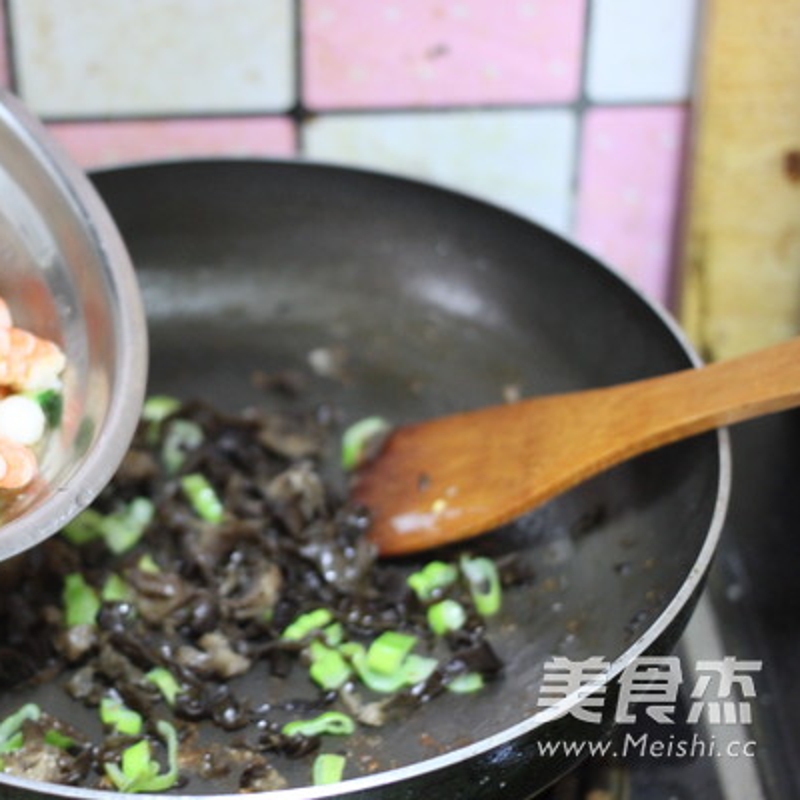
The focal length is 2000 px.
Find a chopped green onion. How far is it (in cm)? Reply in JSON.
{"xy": [321, 725], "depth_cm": 60.2}
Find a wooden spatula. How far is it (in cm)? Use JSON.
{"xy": [557, 445], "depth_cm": 62.9}
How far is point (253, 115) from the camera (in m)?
0.731
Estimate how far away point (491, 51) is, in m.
0.710
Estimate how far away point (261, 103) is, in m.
0.728
